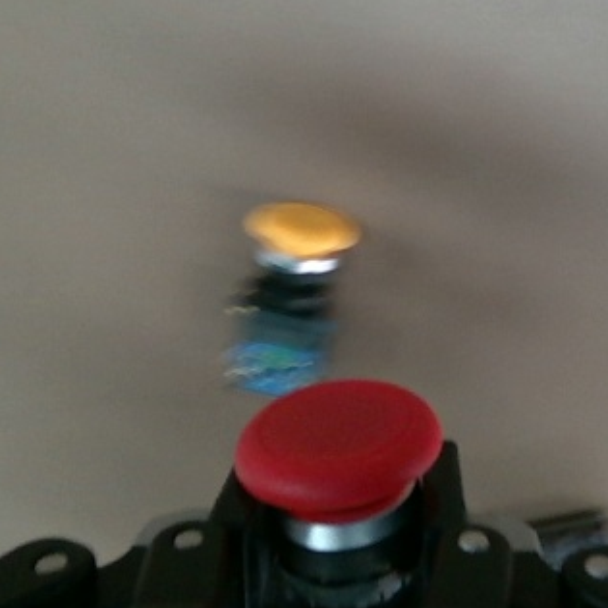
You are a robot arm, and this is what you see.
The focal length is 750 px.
Before I do anything, I need to know how wide the red-capped button at 332,452 is.
[A] 6.8 centimeters
[B] 2.2 centimeters
[C] 12.0 centimeters
[D] 3.8 centimeters
-> D
farther from camera: the red-capped button at 332,452 or the orange-yellow-capped button at 294,230?
[A] the red-capped button
[B] the orange-yellow-capped button
-> B
